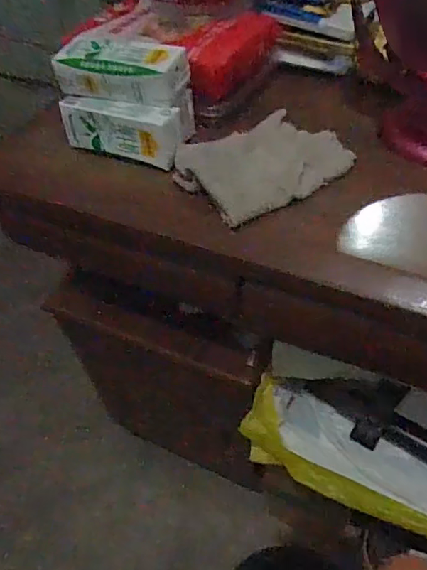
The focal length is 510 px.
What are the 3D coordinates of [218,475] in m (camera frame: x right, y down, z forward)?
(0.009, 0.339, 0.910)

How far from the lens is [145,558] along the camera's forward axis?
860 mm

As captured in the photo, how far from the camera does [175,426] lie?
90.5 centimetres

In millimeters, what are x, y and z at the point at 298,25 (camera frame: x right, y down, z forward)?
(97, -296, 592)

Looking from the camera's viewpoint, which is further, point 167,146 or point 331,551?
point 331,551

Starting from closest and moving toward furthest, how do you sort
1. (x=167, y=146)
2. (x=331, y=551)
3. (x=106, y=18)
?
(x=167, y=146), (x=106, y=18), (x=331, y=551)

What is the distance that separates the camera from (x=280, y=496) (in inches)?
35.01

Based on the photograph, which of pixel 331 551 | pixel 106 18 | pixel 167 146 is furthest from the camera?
pixel 331 551

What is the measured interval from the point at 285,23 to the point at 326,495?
551mm

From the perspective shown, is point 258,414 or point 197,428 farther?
point 197,428

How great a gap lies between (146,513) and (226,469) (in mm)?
157

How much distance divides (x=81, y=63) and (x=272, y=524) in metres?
0.770

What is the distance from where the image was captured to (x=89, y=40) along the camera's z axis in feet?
1.631

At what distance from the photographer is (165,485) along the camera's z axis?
0.890 m

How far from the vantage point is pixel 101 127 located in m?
0.496

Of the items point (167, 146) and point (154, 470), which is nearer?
point (167, 146)

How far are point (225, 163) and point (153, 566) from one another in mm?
725

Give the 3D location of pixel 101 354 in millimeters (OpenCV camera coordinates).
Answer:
(-183, 114, 839)

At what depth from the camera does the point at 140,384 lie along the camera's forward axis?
87.8cm

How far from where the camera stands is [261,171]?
1.467 feet

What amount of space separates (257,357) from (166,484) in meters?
0.395

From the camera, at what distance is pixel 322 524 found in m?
0.859

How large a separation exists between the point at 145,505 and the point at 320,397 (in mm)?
427
